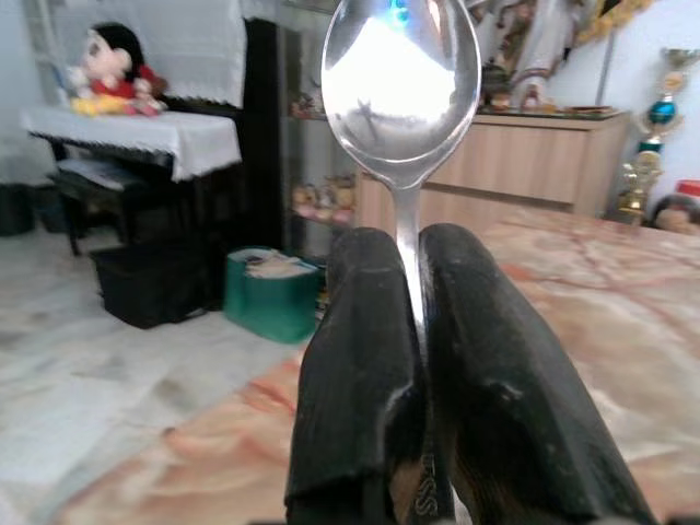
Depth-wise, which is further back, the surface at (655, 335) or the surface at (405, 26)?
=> the surface at (655, 335)
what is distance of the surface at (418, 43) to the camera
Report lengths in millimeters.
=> 110 millimetres
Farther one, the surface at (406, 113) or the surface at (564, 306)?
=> the surface at (564, 306)
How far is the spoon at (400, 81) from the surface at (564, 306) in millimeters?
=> 419 millimetres
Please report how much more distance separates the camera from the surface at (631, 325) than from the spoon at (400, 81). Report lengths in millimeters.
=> 321 millimetres
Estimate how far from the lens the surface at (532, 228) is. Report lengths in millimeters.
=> 738 millimetres
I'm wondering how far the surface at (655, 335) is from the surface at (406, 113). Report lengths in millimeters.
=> 423 millimetres
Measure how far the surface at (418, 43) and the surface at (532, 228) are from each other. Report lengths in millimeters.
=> 689 millimetres
